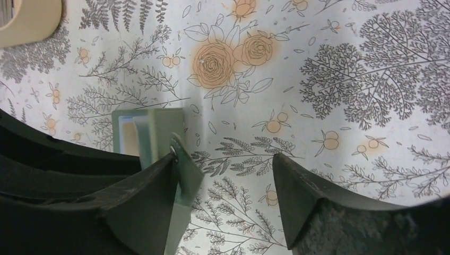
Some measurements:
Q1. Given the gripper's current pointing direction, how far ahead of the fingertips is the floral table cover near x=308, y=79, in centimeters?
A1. 6.9 cm.

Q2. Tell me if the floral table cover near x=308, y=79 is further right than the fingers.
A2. Yes.

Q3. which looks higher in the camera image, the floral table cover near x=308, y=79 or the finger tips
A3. The floral table cover near x=308, y=79.

